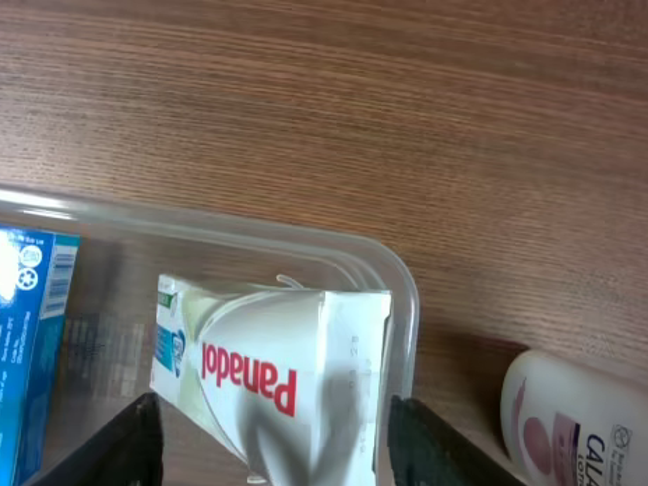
Question: To centre the white bottle @ (x=609, y=444) by trimming the frame, which side should I trim, right or left?
Answer: Left

Question: Without any mirroring error, which side of the gripper does the white bottle @ (x=609, y=444) show up on in the camera image, left or right?
Answer: Right

